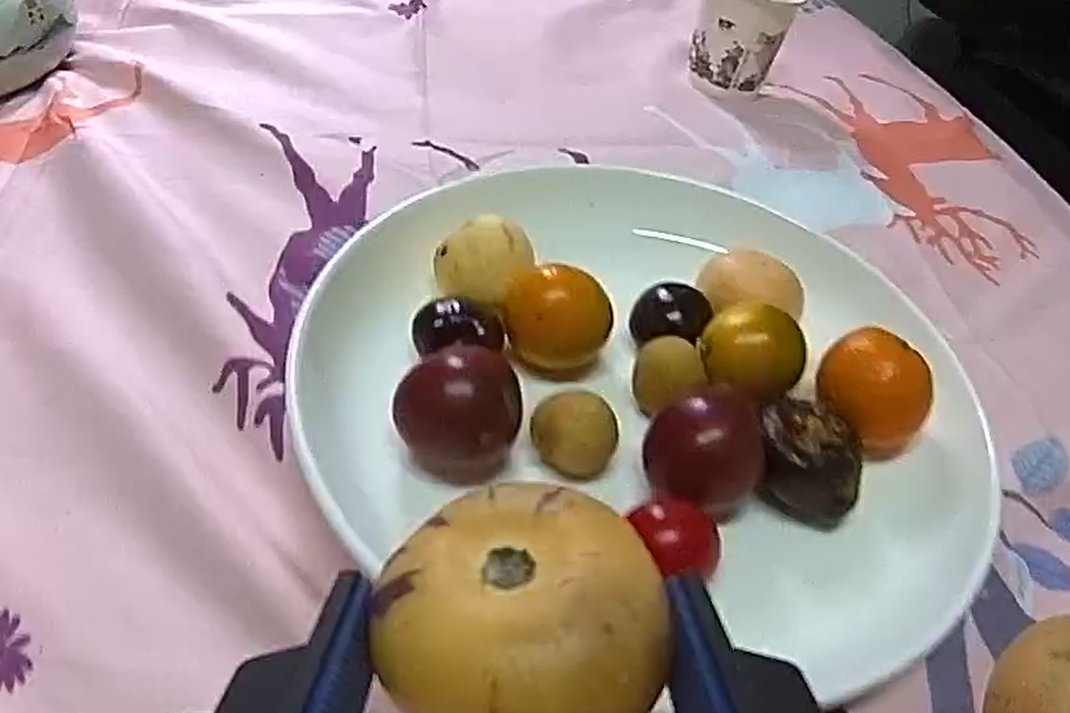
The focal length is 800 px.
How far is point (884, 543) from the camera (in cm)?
25.9
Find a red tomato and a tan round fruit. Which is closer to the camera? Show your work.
Red tomato: pixel (678, 531), depth ≈ 22.5 cm
Tan round fruit: pixel (518, 613), depth ≈ 10.5 cm
Comparison: 10.5 < 22.5
Answer: tan round fruit
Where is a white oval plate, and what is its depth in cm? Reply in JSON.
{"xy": [858, 601], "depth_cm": 24.0}
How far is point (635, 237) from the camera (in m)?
0.35
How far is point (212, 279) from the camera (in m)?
0.32
